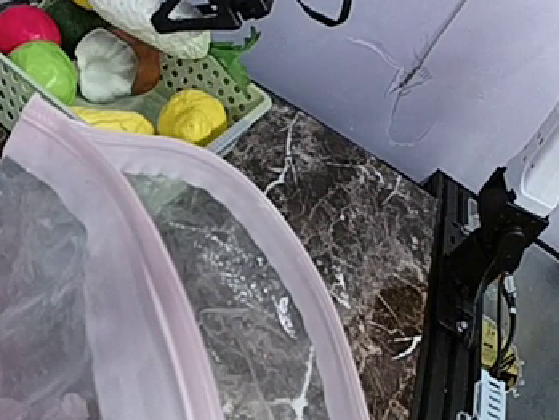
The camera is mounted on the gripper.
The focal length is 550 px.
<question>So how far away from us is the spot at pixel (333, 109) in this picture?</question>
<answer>830 mm.</answer>
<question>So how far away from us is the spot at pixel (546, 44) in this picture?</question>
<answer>673 mm.</answer>
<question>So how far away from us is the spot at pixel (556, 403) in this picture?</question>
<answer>606 mm.</answer>
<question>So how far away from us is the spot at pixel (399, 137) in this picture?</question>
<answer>825 mm.</answer>
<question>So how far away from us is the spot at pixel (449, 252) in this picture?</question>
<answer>670 mm.</answer>
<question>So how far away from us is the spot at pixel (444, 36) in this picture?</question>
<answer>714 mm.</answer>
